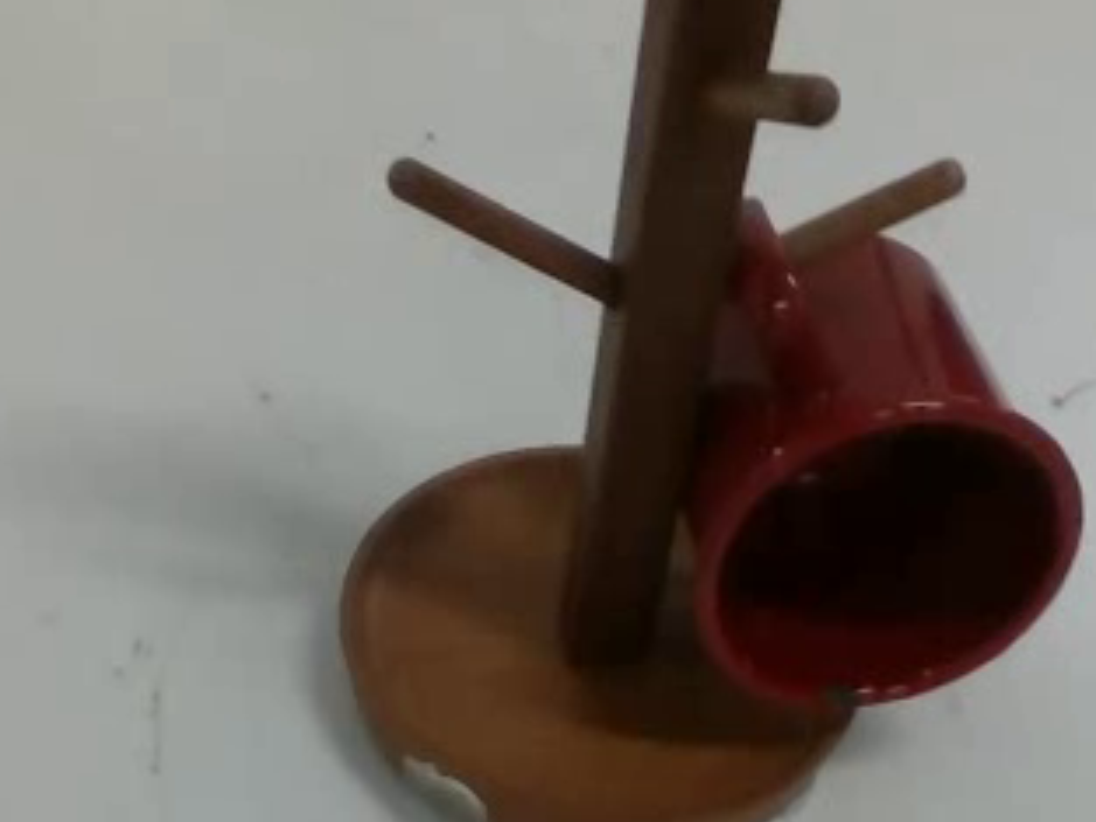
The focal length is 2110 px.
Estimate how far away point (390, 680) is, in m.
0.575
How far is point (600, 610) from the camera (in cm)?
57.2
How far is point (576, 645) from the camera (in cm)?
58.5
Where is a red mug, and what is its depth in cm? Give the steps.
Position in the image: (880, 519)
Edges: (843, 702), (933, 271)
Apparent size = sqrt((933 - 843)^2 + (702 - 271)^2) = 440 px
True size: about 11.4 cm
Distance = focal length * true size / apparent size = 2110 * 11.4 / 440 = 54.7 cm
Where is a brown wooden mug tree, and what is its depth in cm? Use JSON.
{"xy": [530, 676], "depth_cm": 58.7}
